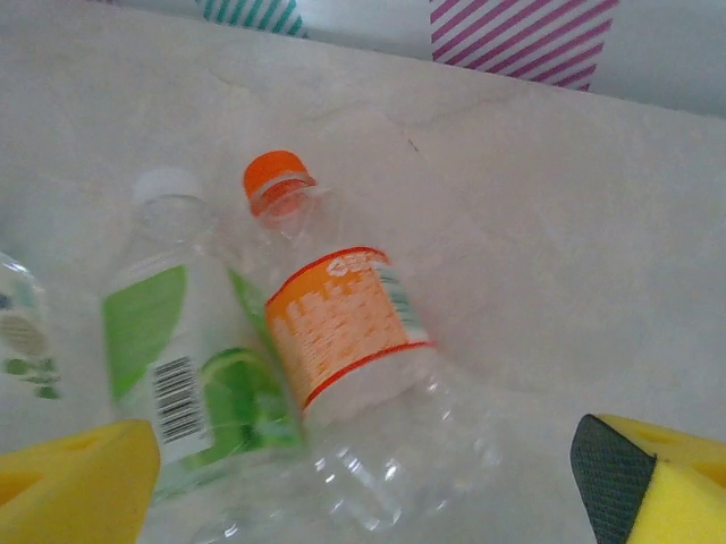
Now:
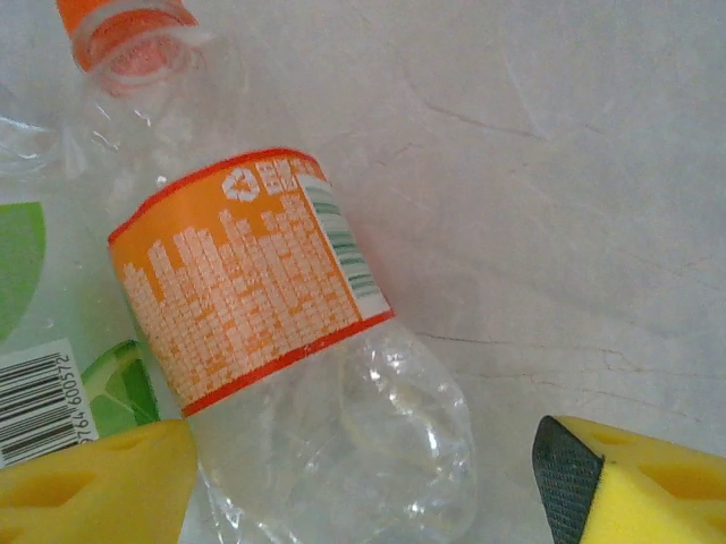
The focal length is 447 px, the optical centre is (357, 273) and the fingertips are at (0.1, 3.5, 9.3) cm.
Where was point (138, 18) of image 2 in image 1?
[285, 185]
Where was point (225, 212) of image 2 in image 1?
[328, 282]
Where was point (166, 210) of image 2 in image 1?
[296, 284]
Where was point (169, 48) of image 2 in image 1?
[300, 199]
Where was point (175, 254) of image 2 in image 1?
[301, 307]
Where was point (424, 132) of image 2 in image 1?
[479, 246]
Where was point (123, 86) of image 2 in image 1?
[275, 222]
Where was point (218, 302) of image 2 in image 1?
[324, 331]
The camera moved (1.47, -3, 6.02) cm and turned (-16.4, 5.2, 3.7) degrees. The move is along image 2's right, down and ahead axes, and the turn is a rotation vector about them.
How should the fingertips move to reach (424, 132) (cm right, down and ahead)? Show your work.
Same point in image 1: (479, 246)
Lens distortion: small
Without the rotation = (479, 246) rotated by (16.4, -5.2, -3.7) degrees = (436, 107)
Disparity in y = 107 − 132 = -25 px
Pixels from centre = 107 − 273 = -166 px
Depth = (focal length × move down − pixels from centre × move ahead) / disparity = (447 × (-3) − (-166) × 6.02) / (-25) = (-1341 − (-999.32)) / (-25) = -341.68 / (-25) = 13.7 cm
Right of the camera = (x − centre x) × depth / focal length = (424 − 357) × 13.7 / 447 = 2.1 cm
Down from the camera = (y − centre y) × depth / focal length = (132 − 273) × 13.7 / 447 = -4.3 cm
From the fingertips = (right, down, depth) − fingertips = (2.1, -4.3, 13.7) − (0.1, 3.5, 9.3) = (2.0, -7.8, 4.4) cm
Is that point where the fingertips would close? no
